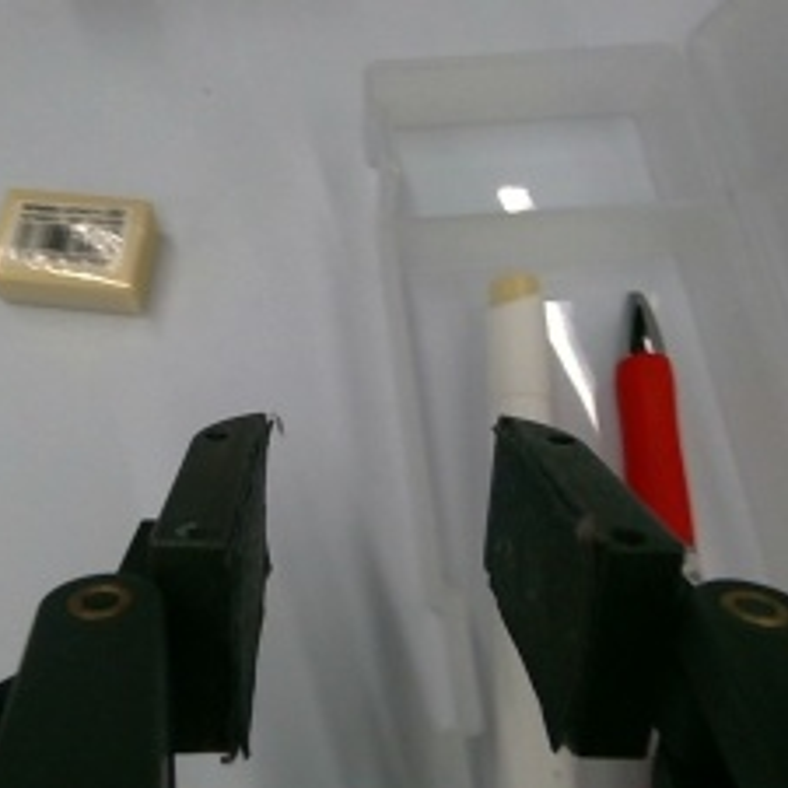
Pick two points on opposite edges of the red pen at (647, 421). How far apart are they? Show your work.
Real size ≈ 1.2 cm
Edges: (616, 426), (678, 417)
Size in pixels = √((678 - 616)² + (426 - 417)²) = 63 px
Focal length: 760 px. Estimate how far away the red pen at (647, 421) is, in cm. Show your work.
Distance from the camera = focal length × real size / size in pixels = 760 × 1.2 / 63 = 14.5 cm
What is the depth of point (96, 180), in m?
0.183
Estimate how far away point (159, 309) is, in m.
0.171
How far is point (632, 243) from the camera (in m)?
0.174
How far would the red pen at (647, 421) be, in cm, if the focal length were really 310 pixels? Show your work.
Distance from the camera = focal length × real size / size in pixels = 310 × 1.2 / 63 = 5.9 cm
